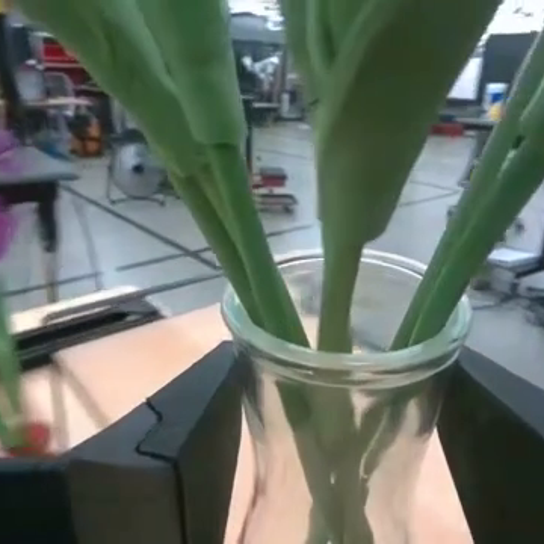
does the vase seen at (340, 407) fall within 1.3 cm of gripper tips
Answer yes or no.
no
